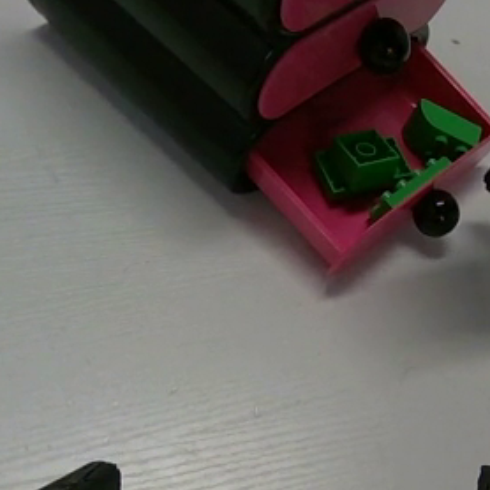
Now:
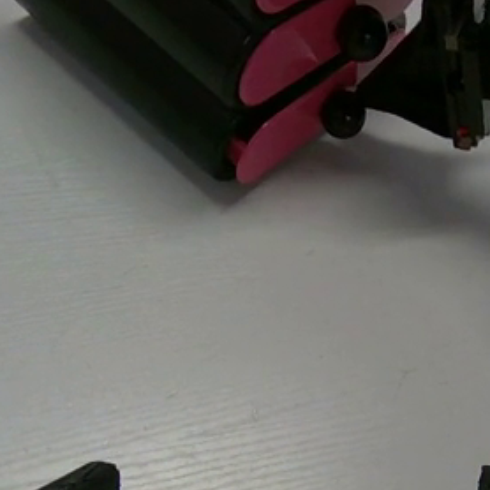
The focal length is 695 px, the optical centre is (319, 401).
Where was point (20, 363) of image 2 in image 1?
[20, 360]
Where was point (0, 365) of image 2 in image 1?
[1, 362]
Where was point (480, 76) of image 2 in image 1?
moved
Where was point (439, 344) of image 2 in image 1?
[442, 341]
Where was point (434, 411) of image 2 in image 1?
[437, 408]
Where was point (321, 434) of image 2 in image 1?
[323, 431]
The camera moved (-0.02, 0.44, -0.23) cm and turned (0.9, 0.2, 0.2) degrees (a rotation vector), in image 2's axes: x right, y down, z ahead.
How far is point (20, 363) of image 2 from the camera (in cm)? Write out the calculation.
In image 1: (20, 360)
Lens distortion: small
Without the rotation = (20, 360) rotated by (-0.9, -0.2, -0.2) degrees = (17, 372)
Disparity in y = 372 - 363 = 9 px, too small to triangulate
Depth by eye: about 37.4 cm
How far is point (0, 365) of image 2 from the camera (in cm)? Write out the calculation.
In image 1: (1, 362)
Lens distortion: small
Without the rotation = (1, 362) rotated by (-0.9, -0.2, -0.2) degrees = (-2, 374)
Disparity in y = 374 - 365 = 9 px, too small to triangulate
Depth by eye: about 37.1 cm
